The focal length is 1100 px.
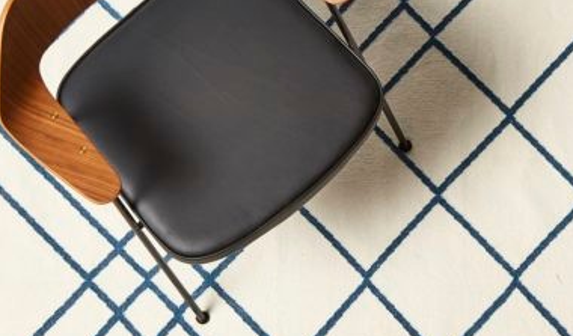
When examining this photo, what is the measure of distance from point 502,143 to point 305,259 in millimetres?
371

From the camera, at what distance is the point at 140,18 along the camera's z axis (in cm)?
156

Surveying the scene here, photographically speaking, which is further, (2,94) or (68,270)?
(68,270)

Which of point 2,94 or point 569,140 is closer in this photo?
point 2,94

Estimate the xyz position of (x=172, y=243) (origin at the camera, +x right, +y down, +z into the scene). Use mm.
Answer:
(-153, 102, 1507)

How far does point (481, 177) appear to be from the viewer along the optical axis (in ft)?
5.78

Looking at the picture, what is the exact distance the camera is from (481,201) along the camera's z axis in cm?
175

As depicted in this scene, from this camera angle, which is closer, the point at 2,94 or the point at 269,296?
the point at 2,94

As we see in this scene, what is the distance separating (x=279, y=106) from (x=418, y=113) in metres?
0.37

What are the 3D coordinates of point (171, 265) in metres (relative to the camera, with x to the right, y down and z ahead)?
(-0.18, 0.16, 1.79)

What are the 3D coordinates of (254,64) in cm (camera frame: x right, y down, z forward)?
(-4, -14, 152)

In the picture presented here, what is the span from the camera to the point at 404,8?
1.84m

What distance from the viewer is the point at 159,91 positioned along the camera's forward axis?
153 cm

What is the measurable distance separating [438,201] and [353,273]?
179 mm

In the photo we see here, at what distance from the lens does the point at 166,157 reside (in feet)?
4.96

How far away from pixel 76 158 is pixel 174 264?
42 centimetres

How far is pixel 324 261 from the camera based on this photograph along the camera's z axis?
5.80ft

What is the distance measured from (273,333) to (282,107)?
43cm

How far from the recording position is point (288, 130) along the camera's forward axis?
1498mm

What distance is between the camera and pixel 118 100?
5.03 feet

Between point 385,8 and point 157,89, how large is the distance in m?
0.48
